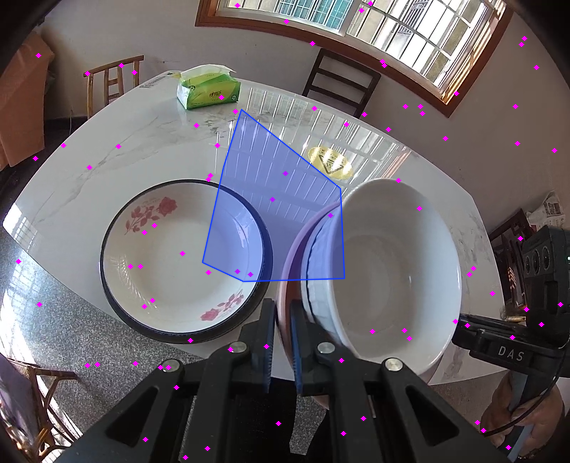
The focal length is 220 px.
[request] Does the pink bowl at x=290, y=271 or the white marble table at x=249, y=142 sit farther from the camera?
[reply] The white marble table
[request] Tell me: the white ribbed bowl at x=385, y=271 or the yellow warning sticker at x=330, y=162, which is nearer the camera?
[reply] The white ribbed bowl
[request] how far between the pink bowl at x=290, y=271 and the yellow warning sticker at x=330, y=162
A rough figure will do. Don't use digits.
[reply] Thirty-six centimetres
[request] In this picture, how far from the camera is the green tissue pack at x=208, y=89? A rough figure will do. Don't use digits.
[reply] Thirty-seven centimetres
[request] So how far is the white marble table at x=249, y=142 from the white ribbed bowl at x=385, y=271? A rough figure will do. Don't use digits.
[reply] Thirty-four centimetres
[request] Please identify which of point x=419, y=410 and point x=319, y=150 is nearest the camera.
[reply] Point x=419, y=410
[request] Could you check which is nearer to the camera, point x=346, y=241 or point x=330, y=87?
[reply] Point x=346, y=241
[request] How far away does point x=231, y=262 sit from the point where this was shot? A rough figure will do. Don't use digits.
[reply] Twenty-four centimetres
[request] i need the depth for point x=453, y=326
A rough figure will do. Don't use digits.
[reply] Eleven centimetres
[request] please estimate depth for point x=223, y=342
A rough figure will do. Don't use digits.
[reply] Twenty-one centimetres
